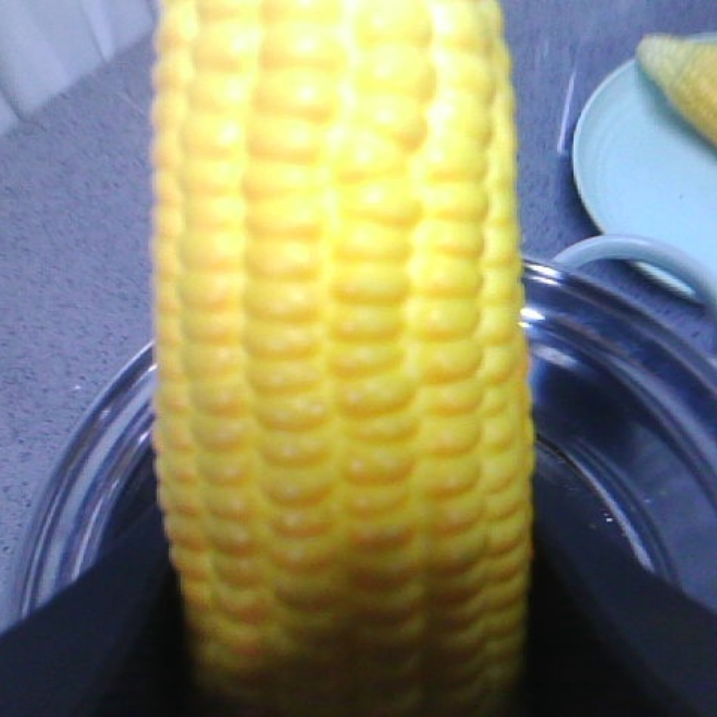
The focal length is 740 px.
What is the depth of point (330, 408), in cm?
7.7
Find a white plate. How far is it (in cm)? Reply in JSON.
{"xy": [652, 179], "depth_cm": 42.8}
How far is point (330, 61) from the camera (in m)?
0.072
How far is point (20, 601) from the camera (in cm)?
22.3
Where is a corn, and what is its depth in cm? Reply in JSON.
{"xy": [345, 432], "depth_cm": 7.7}
